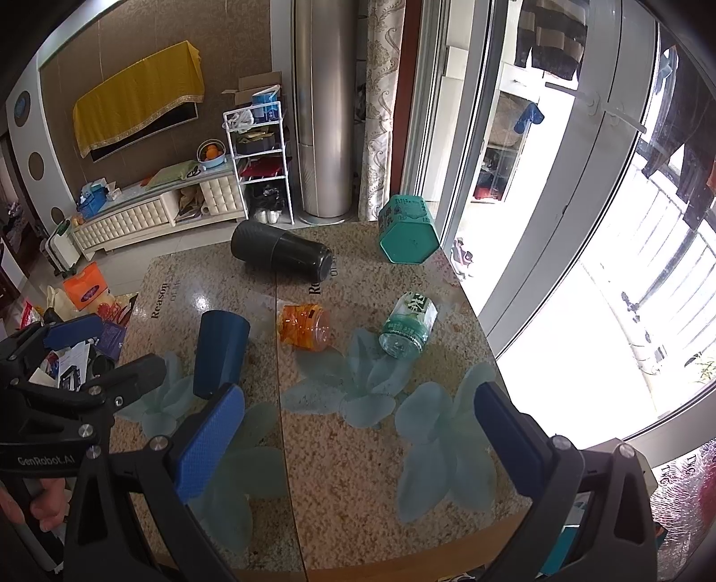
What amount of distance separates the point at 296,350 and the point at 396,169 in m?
1.494

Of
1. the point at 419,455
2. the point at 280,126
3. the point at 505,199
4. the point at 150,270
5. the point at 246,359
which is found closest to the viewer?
the point at 419,455

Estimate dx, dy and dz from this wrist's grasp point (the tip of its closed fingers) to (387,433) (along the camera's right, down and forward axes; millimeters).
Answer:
(33, 131, 200)

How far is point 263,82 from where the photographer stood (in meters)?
1.199

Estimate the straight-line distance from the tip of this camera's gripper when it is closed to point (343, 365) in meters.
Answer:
0.263

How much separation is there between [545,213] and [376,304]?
20.28 inches

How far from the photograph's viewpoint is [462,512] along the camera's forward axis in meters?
0.259

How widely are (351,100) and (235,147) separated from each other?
2.406ft

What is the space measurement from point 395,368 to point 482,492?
0.223 metres

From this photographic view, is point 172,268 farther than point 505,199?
No

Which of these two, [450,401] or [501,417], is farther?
[450,401]

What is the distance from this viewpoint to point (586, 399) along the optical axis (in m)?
0.815

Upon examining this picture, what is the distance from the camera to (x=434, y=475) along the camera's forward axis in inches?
11.56

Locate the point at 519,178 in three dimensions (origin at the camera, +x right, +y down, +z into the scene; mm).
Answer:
(1139, -904, 1585)

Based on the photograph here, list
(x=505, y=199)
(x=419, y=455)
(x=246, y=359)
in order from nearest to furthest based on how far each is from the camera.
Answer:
1. (x=419, y=455)
2. (x=246, y=359)
3. (x=505, y=199)

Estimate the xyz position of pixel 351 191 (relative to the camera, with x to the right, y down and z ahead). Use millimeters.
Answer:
(-63, -763, 1751)

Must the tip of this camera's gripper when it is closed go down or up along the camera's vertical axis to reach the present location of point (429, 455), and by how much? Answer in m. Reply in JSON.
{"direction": "down", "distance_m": 0.159}

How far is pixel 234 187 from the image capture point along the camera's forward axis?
158.1 centimetres

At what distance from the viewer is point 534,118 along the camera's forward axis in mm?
1036

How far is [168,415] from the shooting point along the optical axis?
316mm

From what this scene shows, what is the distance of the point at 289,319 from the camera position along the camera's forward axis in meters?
0.361

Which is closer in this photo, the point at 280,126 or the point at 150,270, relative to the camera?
the point at 150,270

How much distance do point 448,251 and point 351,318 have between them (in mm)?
1044

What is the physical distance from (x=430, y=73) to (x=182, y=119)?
1.628 m

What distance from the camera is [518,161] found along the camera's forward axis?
1480mm

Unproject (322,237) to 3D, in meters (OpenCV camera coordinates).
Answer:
(-0.079, -0.137, 0.551)

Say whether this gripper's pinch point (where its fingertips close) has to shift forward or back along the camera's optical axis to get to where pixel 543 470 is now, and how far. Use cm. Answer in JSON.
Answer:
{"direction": "back", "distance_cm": 7.2}
